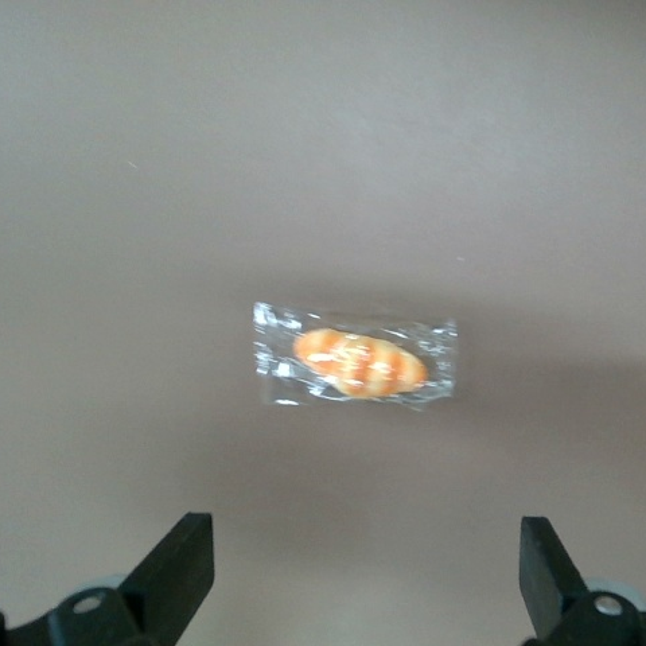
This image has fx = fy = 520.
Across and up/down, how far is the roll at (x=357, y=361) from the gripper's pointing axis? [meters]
0.03 m to the left, 0.04 m down
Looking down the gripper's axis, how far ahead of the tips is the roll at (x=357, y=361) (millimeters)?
346 mm
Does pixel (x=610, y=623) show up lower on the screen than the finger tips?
yes
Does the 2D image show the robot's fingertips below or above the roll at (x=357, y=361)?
below
